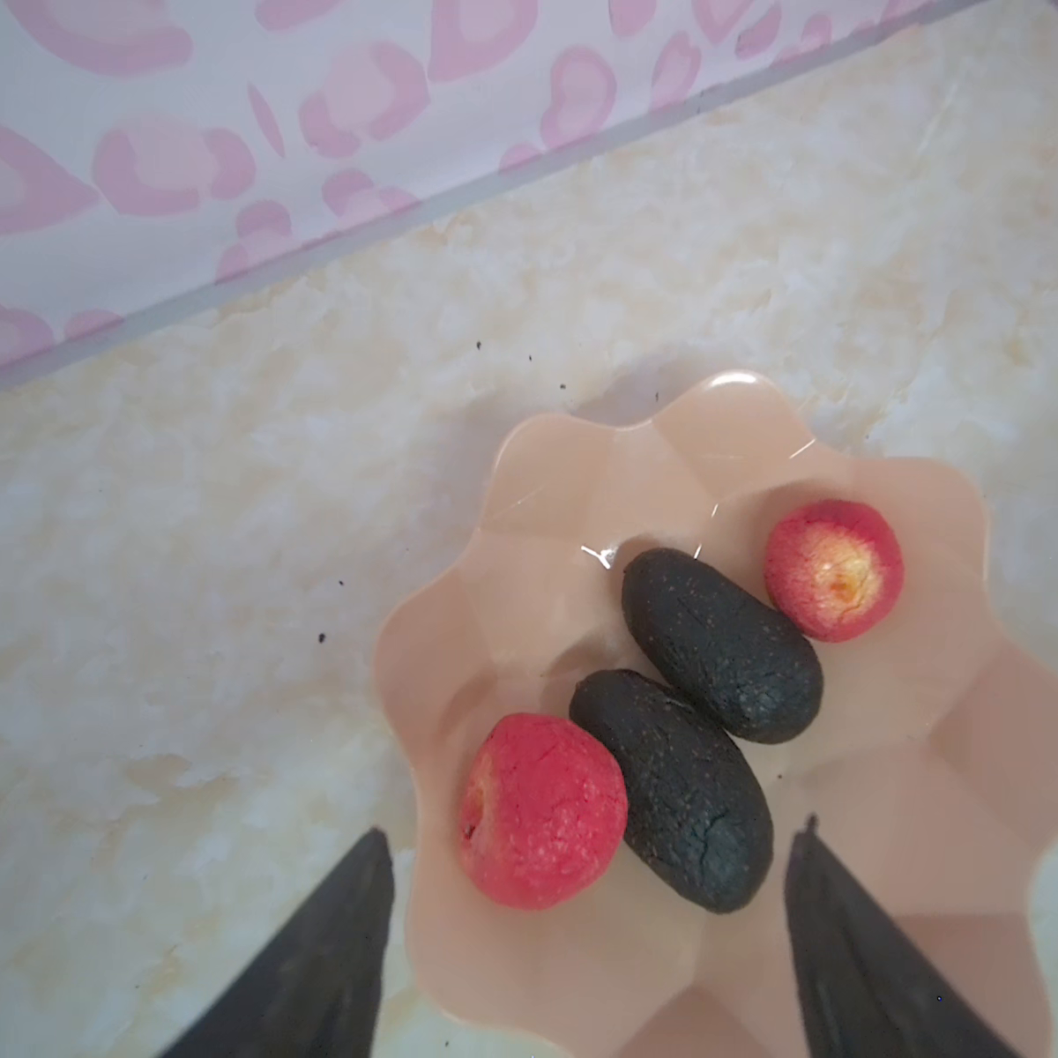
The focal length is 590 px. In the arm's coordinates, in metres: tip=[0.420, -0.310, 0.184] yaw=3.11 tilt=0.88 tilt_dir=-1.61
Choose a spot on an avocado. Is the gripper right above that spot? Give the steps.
Avocado: pixel (697, 831)
Spot straight below the gripper: (576, 840)
Gap right in the picture ≈ 0.041 m
Gap up in the picture ≈ 0.000 m
Picture right, in the arm's axes = (cos(yaw), sin(yaw)) = (cos(3.11), sin(3.11)) = (-1.000, 0.032)
Picture up, in the arm's axes = (-sin(yaw), cos(yaw)) = (-0.032, -1.000)
Move = gap right × picture right + gap up × picture up = 0.041 × (-1.000, 0.032) + 0.000 × (-0.032, -1.000) = (-0.041, 0.001) m
Goal = tip + move = (0.420, -0.310) + (-0.041, 0.001) = (0.379, -0.309) m
Distance to move = √((-0.041)² + 0.001²) = 0.041 m
Lined up (within 0.02 m)? 0.041 ≥ 0.02, so no
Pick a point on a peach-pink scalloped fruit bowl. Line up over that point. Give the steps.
Peach-pink scalloped fruit bowl: pixel (950, 762)
Spot straight below the gripper: (576, 840)
Gap right in the picture ≈ 0.145 m
Gap up in the picture ≈ 0.022 m
Picture right, in the arm's axes = (cos(yaw), sin(yaw)) = (cos(3.11), sin(3.11)) = (-1.000, 0.032)
Picture up, in the arm's axes = (-sin(yaw), cos(yaw)) = (-0.032, -1.000)
Move = gap right × picture right + gap up × picture up = 0.145 × (-1.000, 0.032) + 0.022 × (-0.032, -1.000) = (-0.146, -0.017) m
Goal = tip + move = (0.420, -0.310) + (-0.146, -0.017) = (0.274, -0.327) m
Distance to move = √((-0.146)² + (-0.017)²) = 0.147 m
Already lined up (within 0.02 m)? 0.147 ≥ 0.02, so no
